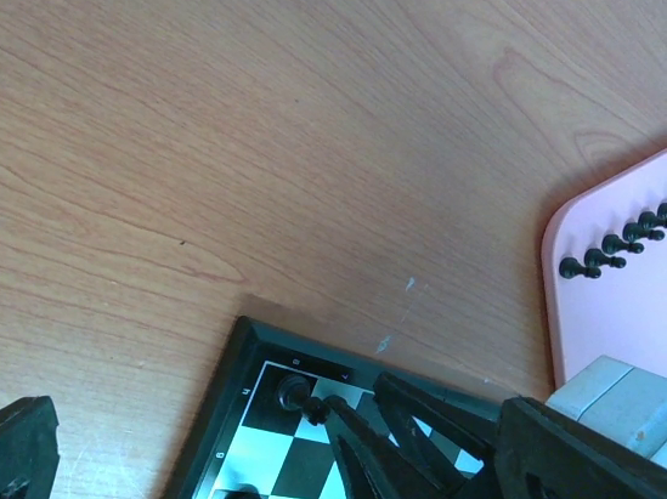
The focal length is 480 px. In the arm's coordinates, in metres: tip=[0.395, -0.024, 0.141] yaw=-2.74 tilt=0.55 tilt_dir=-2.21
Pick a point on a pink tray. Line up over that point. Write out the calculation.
Pink tray: pixel (611, 315)
Spot straight below the gripper: (139, 293)
Gap right in the image ≈ 0.367 m
Gap up in the image ≈ -0.060 m
Image right, in the arm's axes = (cos(yaw), sin(yaw)) = (cos(-2.74), sin(-2.74)) = (-0.920, -0.391)
Image up, in the arm's axes = (-sin(yaw), cos(yaw)) = (0.391, -0.920)
Move = gap right × image right + gap up × image up = 0.367 × (-0.920, -0.391) + (-0.060) × (0.391, -0.920) = (-0.361, -0.088) m
Target = tip + move = (0.395, -0.024) + (-0.361, -0.088) = (0.034, -0.112) m
Distance to move = √((-0.361)² + (-0.088)²) = 0.372 m
Lined up to begin with (within 0.02 m)? 0.372 ≥ 0.02, so no
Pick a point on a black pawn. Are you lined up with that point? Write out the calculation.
Black pawn: pixel (571, 268)
Spot straight below the gripper: (139, 293)
Gap right in the image ≈ 0.294 m
Gap up in the image ≈ -0.014 m (measured in the arm's xy plane; from this camera angle, the point appears above the landing spot)
Image right, in the arm's axes = (cos(yaw), sin(yaw)) = (cos(-2.74), sin(-2.74)) = (-0.920, -0.391)
Image up, in the arm's axes = (-sin(yaw), cos(yaw)) = (0.391, -0.920)
Move = gap right × image right + gap up × image up = 0.294 × (-0.920, -0.391) + (-0.014) × (0.391, -0.920) = (-0.276, -0.102) m
Target = tip + move = (0.395, -0.024) + (-0.276, -0.102) = (0.119, -0.126) m
Distance to move = √((-0.276)² + (-0.102)²) = 0.294 m
Lined up (within 0.02 m)? 0.294 ≥ 0.02, so no
